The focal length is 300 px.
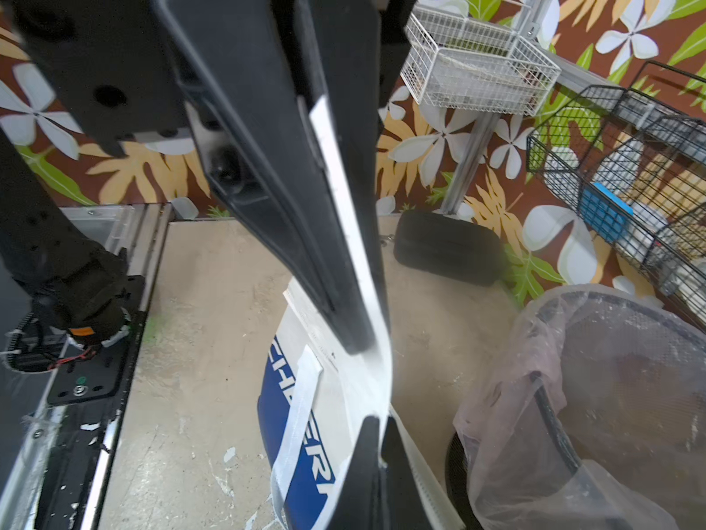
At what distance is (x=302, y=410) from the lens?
0.26m

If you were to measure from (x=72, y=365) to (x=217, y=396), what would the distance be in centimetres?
19.7

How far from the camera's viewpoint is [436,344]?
1.802ft

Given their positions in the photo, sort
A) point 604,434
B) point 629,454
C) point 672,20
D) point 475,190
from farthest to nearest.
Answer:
point 475,190 → point 672,20 → point 604,434 → point 629,454

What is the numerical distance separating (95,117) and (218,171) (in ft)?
0.10

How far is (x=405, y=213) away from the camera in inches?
27.32

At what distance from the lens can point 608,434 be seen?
338mm

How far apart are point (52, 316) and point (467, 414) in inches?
19.05

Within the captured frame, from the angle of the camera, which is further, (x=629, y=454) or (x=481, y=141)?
(x=481, y=141)

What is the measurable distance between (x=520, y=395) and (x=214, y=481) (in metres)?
0.37

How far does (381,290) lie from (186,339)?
20.08 inches

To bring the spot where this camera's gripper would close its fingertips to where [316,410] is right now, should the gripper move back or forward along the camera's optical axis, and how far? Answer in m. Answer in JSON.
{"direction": "forward", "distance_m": 0.158}

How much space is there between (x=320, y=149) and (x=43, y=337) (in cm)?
56.4

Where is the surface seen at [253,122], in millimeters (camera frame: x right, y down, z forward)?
(-20, -27, 62)

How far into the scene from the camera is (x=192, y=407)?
43.1 centimetres

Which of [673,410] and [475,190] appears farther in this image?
[475,190]

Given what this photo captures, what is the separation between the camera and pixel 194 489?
0.37 meters

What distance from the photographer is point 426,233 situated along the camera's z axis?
65.2 centimetres

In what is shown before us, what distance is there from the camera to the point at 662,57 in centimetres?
38.8

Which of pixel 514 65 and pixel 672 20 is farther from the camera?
pixel 514 65

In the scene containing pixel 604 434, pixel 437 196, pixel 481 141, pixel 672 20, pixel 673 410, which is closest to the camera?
pixel 673 410

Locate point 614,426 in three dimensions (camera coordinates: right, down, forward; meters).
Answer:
(0.319, 0.183, 0.337)

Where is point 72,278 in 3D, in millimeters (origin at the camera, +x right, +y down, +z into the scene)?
(-327, 14, 377)

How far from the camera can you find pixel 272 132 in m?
0.06

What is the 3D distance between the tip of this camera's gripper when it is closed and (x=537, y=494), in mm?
182

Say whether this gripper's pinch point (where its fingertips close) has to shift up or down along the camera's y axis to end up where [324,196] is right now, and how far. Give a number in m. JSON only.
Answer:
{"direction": "up", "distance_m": 0.065}

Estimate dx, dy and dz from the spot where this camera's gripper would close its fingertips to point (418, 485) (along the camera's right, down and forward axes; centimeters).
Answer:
(2.9, 6.4, 6.9)
